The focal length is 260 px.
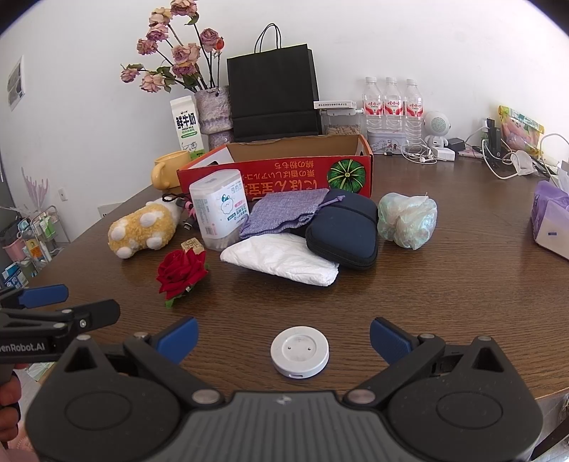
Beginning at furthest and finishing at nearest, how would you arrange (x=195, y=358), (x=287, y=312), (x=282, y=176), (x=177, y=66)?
(x=177, y=66), (x=282, y=176), (x=287, y=312), (x=195, y=358)

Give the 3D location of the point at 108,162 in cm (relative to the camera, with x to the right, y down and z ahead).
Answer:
(-86.0, -45.8, 102.1)

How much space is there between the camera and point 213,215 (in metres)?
0.285

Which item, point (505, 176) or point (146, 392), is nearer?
point (146, 392)

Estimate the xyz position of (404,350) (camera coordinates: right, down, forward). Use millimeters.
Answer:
(45, 36, 89)

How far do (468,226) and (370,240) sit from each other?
0.583 feet

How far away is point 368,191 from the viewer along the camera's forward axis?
38.2 cm

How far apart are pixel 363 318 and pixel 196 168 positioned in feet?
1.172

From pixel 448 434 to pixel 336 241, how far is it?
209 mm

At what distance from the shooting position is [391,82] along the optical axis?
60.9cm

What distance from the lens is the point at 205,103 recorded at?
68.0cm

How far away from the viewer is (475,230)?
0.289 m

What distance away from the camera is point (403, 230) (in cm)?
25.0

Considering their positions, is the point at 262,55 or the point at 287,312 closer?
the point at 287,312

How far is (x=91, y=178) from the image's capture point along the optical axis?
109.7 cm

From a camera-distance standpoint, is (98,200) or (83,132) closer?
(83,132)

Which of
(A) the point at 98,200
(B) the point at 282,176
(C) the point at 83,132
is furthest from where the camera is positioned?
(A) the point at 98,200

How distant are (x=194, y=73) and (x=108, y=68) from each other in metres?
0.616

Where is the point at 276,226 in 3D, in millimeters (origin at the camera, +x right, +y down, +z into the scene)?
(-10, -33, 286)

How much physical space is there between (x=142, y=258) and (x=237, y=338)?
211mm

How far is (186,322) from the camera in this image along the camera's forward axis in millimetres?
112

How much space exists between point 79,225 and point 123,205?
1.212m

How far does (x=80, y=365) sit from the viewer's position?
0.201 feet
